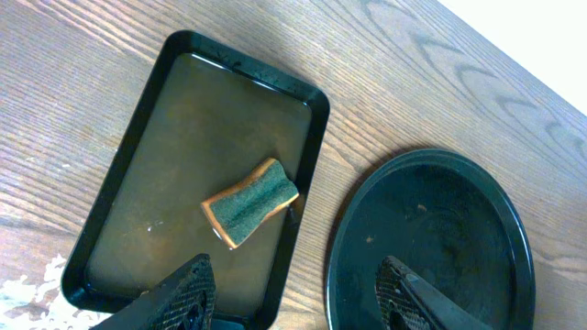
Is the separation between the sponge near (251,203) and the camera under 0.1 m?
nope

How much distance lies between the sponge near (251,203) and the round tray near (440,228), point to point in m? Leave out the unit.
0.285

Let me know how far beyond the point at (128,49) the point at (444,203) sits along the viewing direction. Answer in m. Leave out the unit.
0.122

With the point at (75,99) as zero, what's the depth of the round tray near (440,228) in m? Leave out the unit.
0.138

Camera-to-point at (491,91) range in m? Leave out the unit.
0.520

